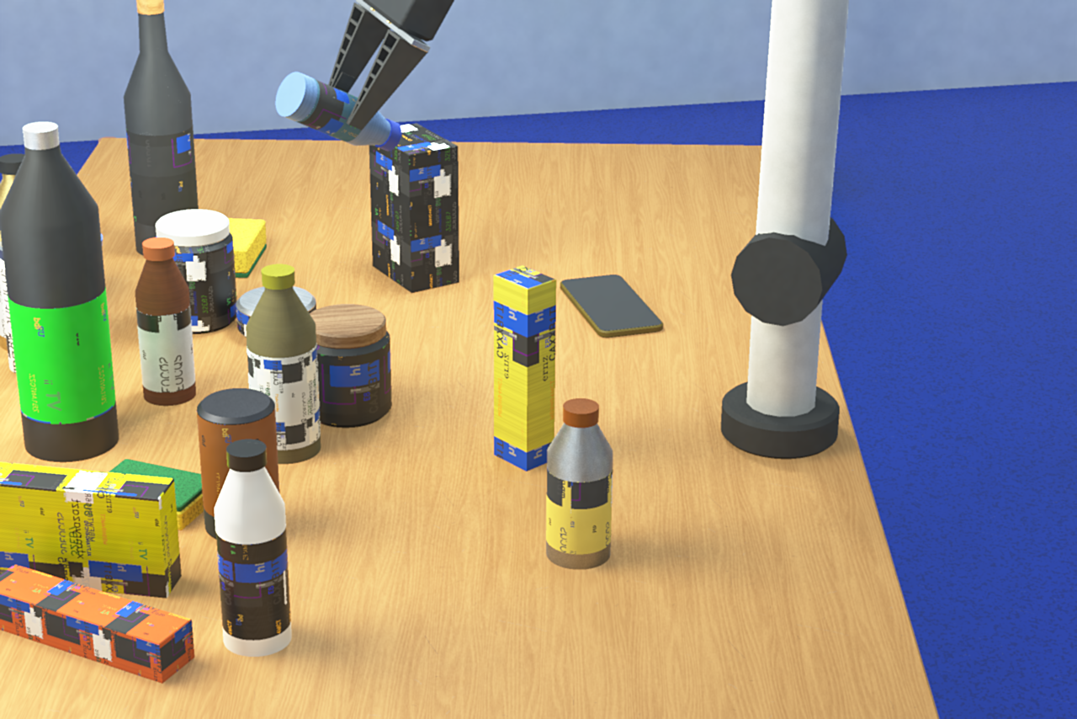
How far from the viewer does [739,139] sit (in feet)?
17.872

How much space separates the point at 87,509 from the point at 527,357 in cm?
41.8

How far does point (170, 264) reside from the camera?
190.2 centimetres

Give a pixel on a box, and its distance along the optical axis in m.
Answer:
[416, 210], 2.174 m

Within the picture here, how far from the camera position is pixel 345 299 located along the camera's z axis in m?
2.195

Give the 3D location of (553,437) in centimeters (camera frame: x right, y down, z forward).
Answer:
(1.4, 7.2, 183.5)

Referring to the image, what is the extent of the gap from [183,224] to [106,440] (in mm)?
320

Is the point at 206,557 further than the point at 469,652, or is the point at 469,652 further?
the point at 206,557

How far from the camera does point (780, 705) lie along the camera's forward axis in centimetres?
148.5

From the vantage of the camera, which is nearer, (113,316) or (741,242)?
(113,316)

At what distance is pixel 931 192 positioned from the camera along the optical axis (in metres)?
5.064

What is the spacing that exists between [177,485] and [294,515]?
0.107 metres

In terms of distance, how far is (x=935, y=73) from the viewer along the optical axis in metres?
5.873

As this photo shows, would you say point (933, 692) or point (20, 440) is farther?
point (933, 692)

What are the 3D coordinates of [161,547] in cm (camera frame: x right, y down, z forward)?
(-30.6, 15.2, 159.7)

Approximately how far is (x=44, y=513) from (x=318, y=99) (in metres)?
0.513

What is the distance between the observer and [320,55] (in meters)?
5.439

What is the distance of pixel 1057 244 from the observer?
4.733 m
